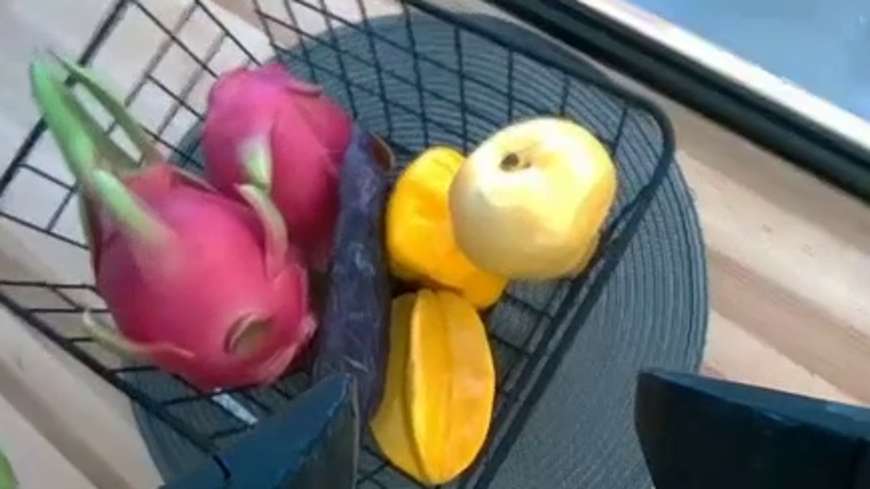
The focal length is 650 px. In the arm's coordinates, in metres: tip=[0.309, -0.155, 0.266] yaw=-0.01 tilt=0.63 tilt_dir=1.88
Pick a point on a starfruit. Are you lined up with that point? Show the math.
Starfruit: at (440, 383)
Where the gripper would land if it went straight down: (567, 430)
Gap right in the image ≈ -0.061 m
Gap up in the image ≈ 0.021 m
Image right, in the arm's axes = (cos(yaw), sin(yaw)) = (cos(-0.01), sin(-0.01)) = (1.000, -0.010)
Image up, in the arm's axes = (-sin(yaw), cos(yaw)) = (0.010, 1.000)
Move = gap right × image right + gap up × image up = -0.061 × (1.000, -0.010) + 0.021 × (0.010, 1.000) = (-0.061, 0.022) m
New position = tip + move = (0.309, -0.155) + (-0.061, 0.022) = (0.248, -0.133) m
Distance to move = √((-0.061)² + 0.022²) = 0.065 m
Lined up (within 0.02 m)? 0.065 ≥ 0.02, so no
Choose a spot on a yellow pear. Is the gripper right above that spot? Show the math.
Yellow pear: at (534, 195)
Where the gripper would land if it went straight down: (567, 430)
Gap right in the image ≈ -0.006 m
Gap up in the image ≈ 0.094 m
Image right, in the arm's axes = (cos(yaw), sin(yaw)) = (cos(-0.01), sin(-0.01)) = (1.000, -0.010)
Image up, in the arm's axes = (-sin(yaw), cos(yaw)) = (0.010, 1.000)
Move = gap right × image right + gap up × image up = -0.006 × (1.000, -0.010) + 0.094 × (0.010, 1.000) = (-0.005, 0.094) m
New position = tip + move = (0.309, -0.155) + (-0.005, 0.094) = (0.304, -0.061) m
Distance to move = √((-0.005)² + 0.094²) = 0.094 m
Lined up (within 0.02 m)? 0.094 ≥ 0.02, so no
